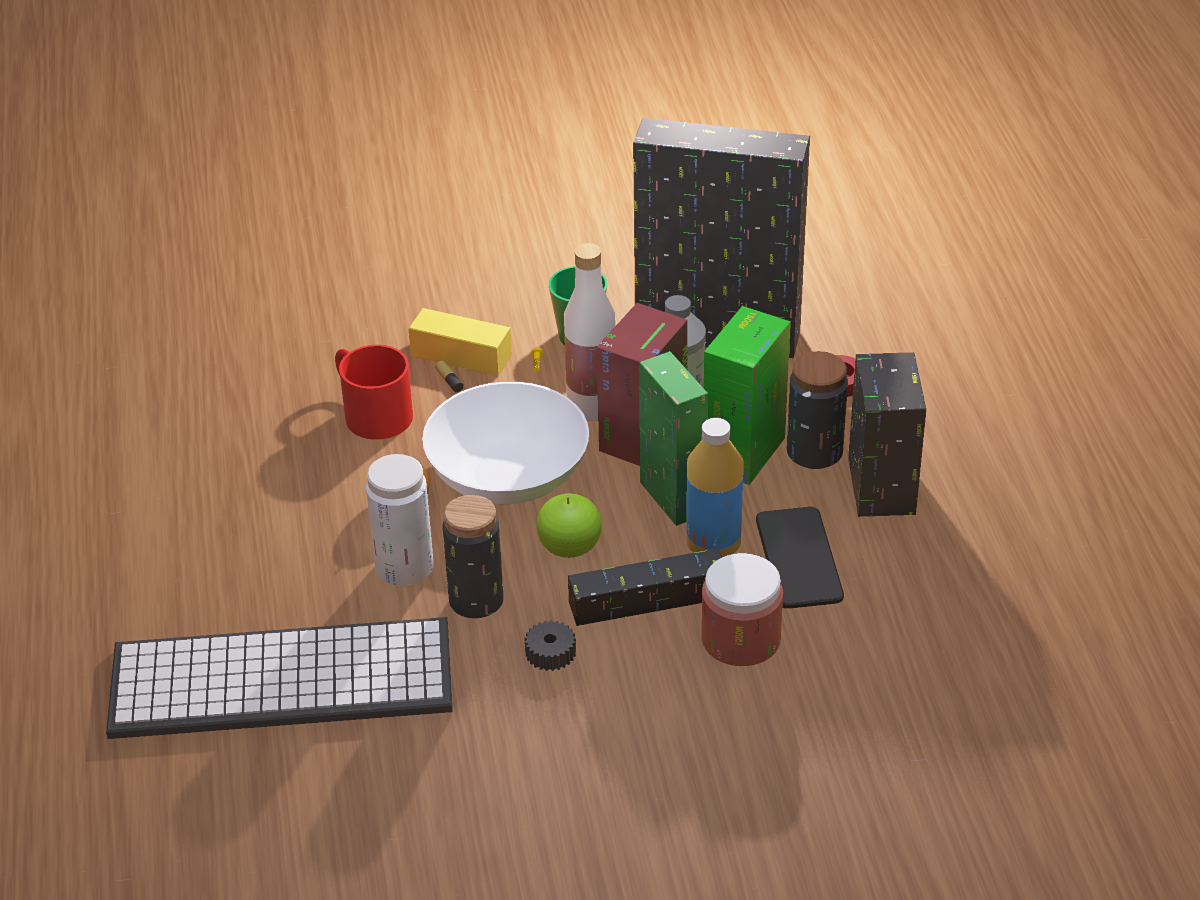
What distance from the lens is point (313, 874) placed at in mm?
2242

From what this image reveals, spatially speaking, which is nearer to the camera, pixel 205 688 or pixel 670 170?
pixel 205 688

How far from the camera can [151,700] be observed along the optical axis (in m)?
2.400

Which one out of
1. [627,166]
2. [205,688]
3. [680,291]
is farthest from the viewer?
[627,166]

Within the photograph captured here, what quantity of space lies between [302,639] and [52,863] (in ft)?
1.184

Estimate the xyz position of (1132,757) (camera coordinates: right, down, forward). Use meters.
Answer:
(0.543, 0.313, 2.335)

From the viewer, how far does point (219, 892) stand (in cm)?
222.8

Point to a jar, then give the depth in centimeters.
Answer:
[817, 410], 260.6 centimeters

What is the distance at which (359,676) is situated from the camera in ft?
7.928

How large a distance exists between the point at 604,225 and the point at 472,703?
861 millimetres

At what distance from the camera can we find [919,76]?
330.2 cm

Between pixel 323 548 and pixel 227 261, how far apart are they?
0.572 meters

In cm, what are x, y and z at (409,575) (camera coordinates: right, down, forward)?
(-21.0, 13.8, 252.3)

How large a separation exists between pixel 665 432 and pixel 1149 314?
2.366ft

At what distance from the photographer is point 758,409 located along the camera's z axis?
259.6 centimetres

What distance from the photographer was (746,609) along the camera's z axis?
2380 millimetres

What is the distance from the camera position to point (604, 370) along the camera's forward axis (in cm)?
261.4

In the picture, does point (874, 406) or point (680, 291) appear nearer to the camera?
point (874, 406)
